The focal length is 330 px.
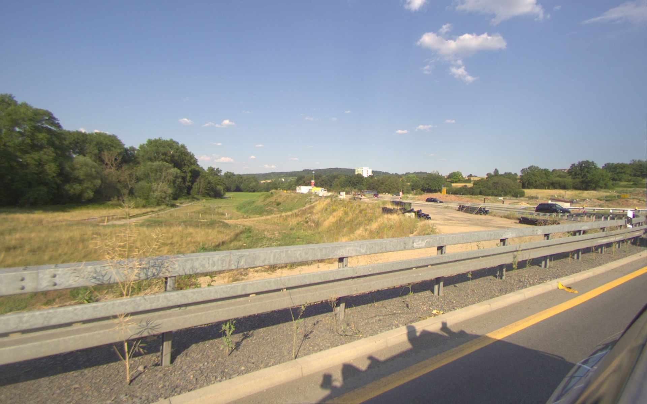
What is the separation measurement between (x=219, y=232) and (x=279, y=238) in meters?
12.2

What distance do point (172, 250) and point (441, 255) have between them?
41.0 metres

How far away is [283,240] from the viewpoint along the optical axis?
192 ft

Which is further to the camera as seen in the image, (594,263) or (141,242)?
(141,242)

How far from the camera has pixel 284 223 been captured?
7766 cm

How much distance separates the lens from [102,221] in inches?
3067

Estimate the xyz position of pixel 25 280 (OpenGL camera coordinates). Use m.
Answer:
(-20.67, -5.60, -23.58)

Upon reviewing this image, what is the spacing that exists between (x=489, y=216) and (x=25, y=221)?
88.3 m

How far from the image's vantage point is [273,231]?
6702 centimetres

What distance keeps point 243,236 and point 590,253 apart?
56.5 meters

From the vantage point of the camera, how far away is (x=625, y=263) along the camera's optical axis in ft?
25.9

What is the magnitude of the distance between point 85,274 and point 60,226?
46.2 metres

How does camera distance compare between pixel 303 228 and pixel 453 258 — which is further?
pixel 303 228

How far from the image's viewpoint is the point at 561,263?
7.78 meters

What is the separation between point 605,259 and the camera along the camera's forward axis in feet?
26.6

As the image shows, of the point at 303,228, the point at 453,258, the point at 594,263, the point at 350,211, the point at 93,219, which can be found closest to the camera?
the point at 594,263

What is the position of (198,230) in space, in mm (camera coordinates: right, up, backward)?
(-23718, -6038, -65967)

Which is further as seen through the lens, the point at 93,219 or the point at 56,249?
the point at 93,219

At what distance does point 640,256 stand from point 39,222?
91.2m

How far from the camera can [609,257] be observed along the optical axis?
8.49m

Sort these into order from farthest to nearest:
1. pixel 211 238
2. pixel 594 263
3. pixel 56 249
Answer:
pixel 211 238, pixel 56 249, pixel 594 263

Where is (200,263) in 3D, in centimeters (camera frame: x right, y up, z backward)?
(-1046, -555, -2945)

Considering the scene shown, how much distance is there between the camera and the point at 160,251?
146 feet
